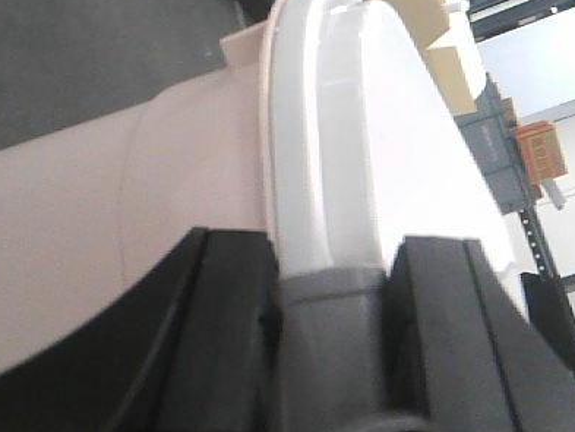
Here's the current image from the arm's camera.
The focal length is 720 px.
In this image, which is closer: the surface at <375, 217> or the surface at <101, 40>?

surface at <375, 217>

Depth difference? the surface at <441, 135> vs. the surface at <234, 97>. Answer in cm. Just the number.

8.2

What depth does the camera see the white bin located at <73, 240> at, in cm? Just the number.

23.0

Which of these is closer to the viewer: the surface at <157, 44> or the surface at <188, 224>?

surface at <188, 224>

